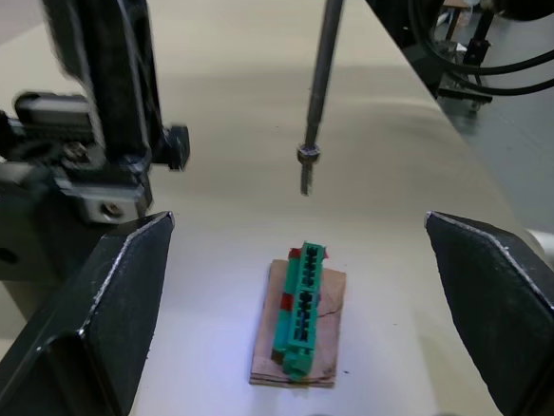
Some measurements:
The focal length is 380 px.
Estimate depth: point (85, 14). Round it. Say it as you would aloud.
Seven centimetres.
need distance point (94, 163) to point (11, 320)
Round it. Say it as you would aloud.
Eight centimetres.
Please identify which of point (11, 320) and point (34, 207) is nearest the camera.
Point (34, 207).
